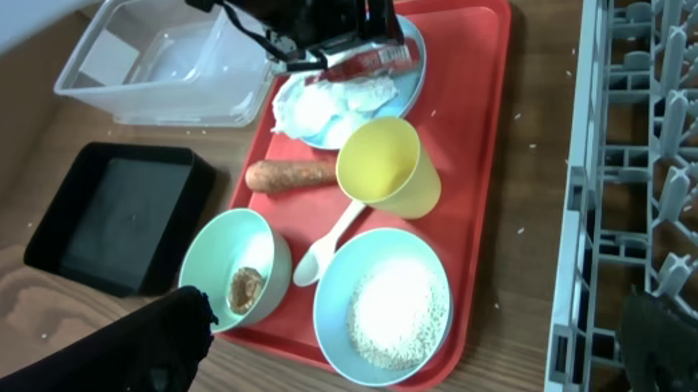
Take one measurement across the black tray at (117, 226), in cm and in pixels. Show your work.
True span ≈ 19.1 cm
Edge pixels: (93, 286), (146, 146)
Span in pixels = √((146 − 93)² + (286 − 146)²) = 150 px
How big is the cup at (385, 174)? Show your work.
True span ≈ 9.2 cm
Edge pixels: (361, 125), (408, 219)
Span in pixels = √((408 − 361)² + (219 − 125)²) = 105 px
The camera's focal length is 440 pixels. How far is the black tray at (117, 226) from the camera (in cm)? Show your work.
Depth = focal length × true span / span in pixels = 440 × 19.1 / 150 = 56.0 cm
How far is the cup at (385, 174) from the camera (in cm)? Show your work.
Depth = focal length × true span / span in pixels = 440 × 9.2 / 105 = 38.6 cm
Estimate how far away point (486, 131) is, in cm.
42.0
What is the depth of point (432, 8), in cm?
51.5
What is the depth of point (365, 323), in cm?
37.0
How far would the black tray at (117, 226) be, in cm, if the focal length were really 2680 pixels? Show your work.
Depth = focal length × true span / span in pixels = 2680 × 19.1 / 150 = 341.3 cm
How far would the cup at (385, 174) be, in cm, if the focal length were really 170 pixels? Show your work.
Depth = focal length × true span / span in pixels = 170 × 9.2 / 105 = 14.9 cm
